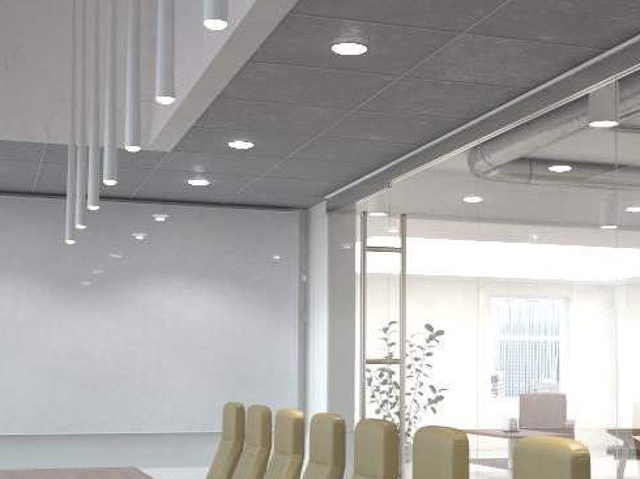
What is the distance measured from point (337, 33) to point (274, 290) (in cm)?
673

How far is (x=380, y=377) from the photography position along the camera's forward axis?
34.6ft

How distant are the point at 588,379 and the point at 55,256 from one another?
7.13m

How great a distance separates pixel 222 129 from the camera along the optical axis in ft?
30.0

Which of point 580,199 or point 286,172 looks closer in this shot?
point 580,199

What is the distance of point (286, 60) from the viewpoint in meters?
7.14

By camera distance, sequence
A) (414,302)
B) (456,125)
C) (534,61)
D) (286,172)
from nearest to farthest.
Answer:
(534,61)
(456,125)
(414,302)
(286,172)

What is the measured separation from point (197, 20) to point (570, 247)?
2796 millimetres

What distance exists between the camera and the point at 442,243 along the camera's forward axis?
30.3ft

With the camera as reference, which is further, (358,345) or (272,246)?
(272,246)

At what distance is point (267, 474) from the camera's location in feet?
22.6

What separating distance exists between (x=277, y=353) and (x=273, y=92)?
552 cm

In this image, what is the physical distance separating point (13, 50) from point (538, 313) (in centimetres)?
480

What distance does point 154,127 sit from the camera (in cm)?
951

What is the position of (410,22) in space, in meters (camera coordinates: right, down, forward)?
(0.49, -1.16, 6.32)

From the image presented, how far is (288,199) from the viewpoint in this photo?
41.5ft

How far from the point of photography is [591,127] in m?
6.98

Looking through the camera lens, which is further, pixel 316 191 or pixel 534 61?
pixel 316 191

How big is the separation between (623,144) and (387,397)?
440cm

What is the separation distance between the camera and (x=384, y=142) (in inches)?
375

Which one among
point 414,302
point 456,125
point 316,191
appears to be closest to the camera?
point 456,125

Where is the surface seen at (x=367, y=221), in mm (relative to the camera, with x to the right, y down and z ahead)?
(459, -173, 11122)

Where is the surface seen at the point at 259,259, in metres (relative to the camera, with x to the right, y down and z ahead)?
(-0.67, 0.22, 13.01)
